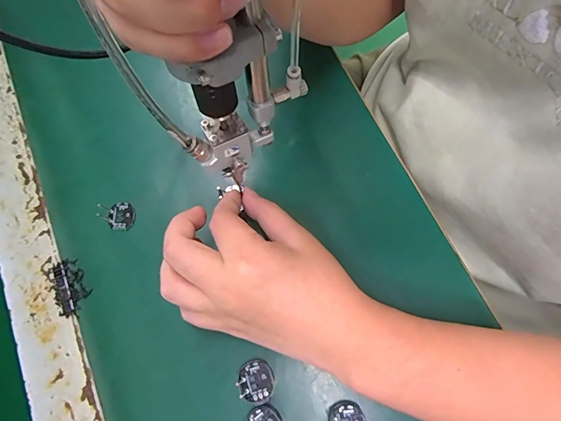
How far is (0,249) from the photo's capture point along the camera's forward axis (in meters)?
0.32

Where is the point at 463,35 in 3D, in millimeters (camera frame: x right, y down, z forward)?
(133, -127, 276)

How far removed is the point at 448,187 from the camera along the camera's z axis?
322mm

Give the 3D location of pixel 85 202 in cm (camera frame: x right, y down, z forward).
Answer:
(-16.5, -0.7, 32.3)

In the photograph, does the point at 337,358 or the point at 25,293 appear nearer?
the point at 337,358

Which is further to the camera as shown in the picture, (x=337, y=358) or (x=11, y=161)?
(x=11, y=161)

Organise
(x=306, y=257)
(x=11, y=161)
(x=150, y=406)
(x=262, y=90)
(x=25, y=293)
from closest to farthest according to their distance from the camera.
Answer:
1. (x=262, y=90)
2. (x=306, y=257)
3. (x=150, y=406)
4. (x=25, y=293)
5. (x=11, y=161)

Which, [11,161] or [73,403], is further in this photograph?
[11,161]

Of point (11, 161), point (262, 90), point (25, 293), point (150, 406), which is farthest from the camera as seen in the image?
point (11, 161)

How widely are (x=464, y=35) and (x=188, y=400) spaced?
336 mm

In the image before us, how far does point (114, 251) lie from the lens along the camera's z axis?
318mm

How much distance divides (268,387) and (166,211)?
16.8 cm

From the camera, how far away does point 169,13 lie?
141mm

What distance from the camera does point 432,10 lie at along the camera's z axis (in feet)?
0.96

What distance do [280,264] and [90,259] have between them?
7.03 inches

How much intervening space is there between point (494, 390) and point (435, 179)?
17.6cm

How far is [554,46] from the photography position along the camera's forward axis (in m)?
0.22

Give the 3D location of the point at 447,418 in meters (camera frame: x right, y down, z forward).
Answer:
(0.100, 0.125, 0.228)

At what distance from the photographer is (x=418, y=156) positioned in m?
0.36

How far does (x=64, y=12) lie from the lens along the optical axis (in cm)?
41.8

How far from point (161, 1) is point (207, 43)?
0.02 metres

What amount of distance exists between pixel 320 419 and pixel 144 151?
0.857ft

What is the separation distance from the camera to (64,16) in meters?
0.42
